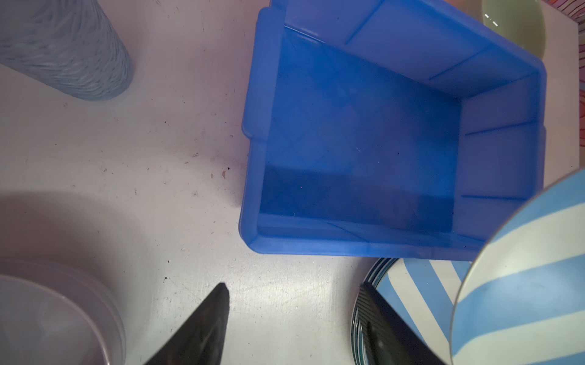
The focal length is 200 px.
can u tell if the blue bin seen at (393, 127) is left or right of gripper I'd say right.
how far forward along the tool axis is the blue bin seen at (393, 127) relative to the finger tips It's 0.235 meters.
